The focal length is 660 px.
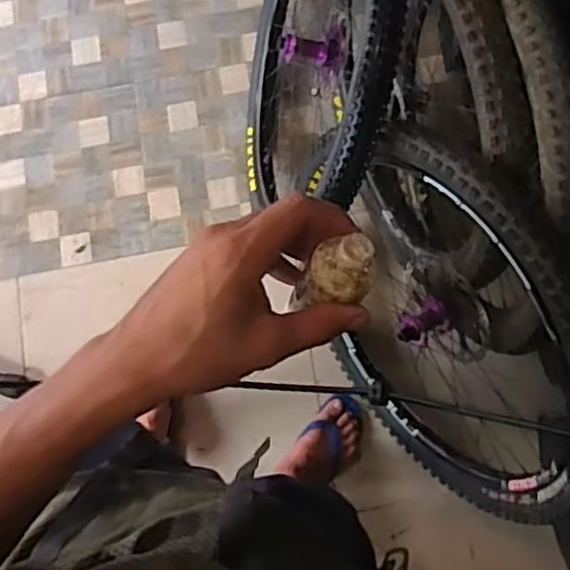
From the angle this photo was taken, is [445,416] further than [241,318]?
Yes

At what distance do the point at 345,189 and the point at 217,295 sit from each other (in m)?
0.578

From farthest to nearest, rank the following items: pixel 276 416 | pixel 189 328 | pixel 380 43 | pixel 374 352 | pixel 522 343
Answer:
pixel 276 416 > pixel 374 352 > pixel 522 343 > pixel 380 43 > pixel 189 328

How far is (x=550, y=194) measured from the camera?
0.777m

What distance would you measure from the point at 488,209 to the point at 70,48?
1.153 m

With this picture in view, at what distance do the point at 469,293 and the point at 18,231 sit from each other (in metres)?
1.008

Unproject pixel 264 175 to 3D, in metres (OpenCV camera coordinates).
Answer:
(-0.041, -0.228, 1.342)

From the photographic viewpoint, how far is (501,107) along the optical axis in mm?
789

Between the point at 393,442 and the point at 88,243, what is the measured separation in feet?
2.570

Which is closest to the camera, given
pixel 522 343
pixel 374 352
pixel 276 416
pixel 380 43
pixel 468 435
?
pixel 380 43

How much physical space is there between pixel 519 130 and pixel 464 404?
0.506 metres

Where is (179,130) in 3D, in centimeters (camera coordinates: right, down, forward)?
(-23.8, -35.3, 149.0)

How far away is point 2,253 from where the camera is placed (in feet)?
4.991

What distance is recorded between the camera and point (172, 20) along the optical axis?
4.905 ft

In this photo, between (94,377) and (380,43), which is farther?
(380,43)

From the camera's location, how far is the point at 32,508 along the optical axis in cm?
39.0

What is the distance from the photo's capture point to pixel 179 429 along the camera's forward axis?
1.407 metres

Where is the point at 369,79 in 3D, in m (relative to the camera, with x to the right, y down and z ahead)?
(0.109, -0.266, 0.813)

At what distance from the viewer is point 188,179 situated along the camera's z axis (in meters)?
1.493

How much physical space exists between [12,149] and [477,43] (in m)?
1.141

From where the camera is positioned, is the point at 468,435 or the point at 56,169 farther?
the point at 56,169

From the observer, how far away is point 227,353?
364 millimetres

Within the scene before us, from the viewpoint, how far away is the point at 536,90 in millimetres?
752
